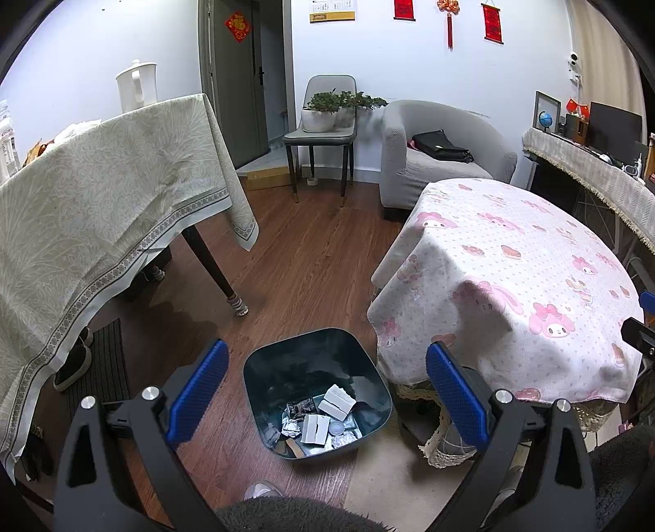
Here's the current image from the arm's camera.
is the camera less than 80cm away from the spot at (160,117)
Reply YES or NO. YES
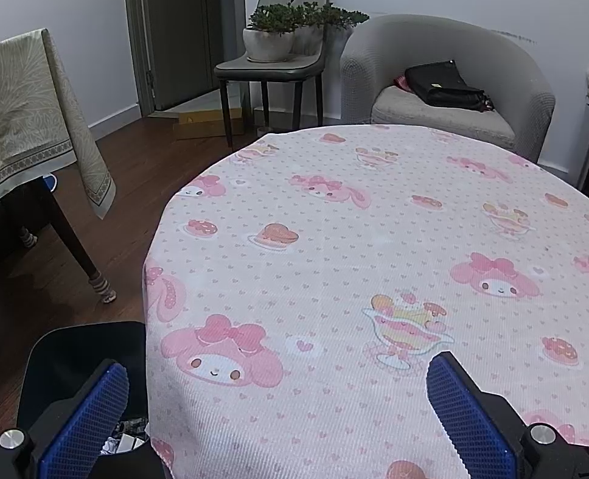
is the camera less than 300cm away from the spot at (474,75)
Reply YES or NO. YES
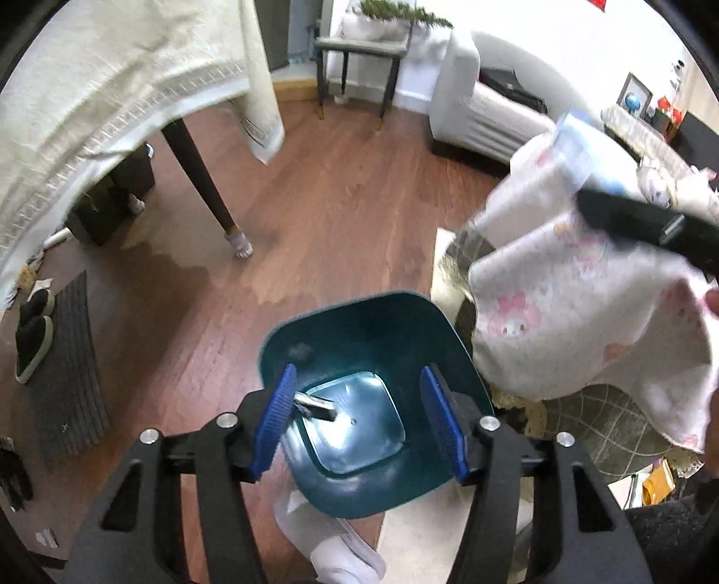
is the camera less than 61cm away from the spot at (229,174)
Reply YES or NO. NO
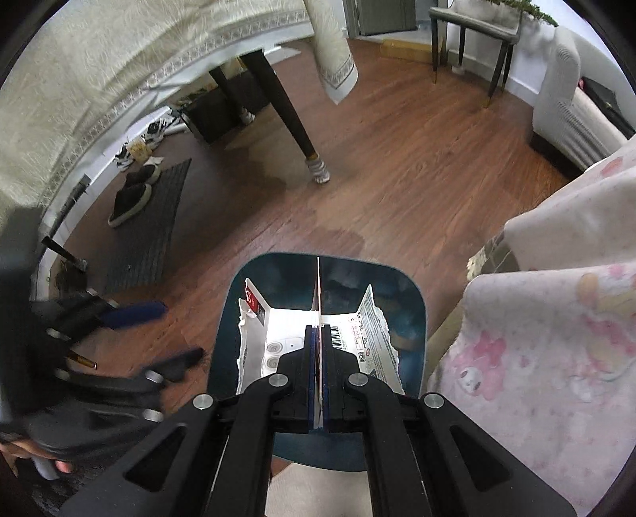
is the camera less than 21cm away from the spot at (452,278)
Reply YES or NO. NO
